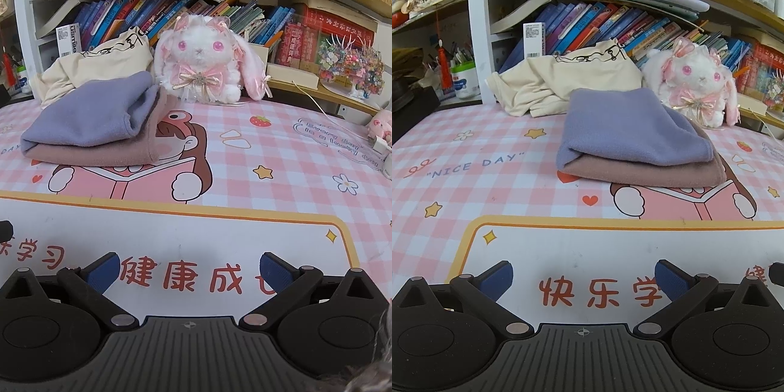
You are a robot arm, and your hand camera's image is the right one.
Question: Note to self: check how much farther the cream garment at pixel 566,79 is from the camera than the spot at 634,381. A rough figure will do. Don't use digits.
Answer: Thirty-eight centimetres.

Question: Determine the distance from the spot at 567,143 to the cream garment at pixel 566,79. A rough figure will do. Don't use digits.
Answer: Twenty-six centimetres.

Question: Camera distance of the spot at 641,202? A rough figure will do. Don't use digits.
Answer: Twenty-five centimetres.

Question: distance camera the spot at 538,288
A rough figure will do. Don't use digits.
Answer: Seventeen centimetres.

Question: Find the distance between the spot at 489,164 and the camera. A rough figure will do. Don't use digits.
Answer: Twenty-nine centimetres.

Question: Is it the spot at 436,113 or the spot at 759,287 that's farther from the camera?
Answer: The spot at 436,113.

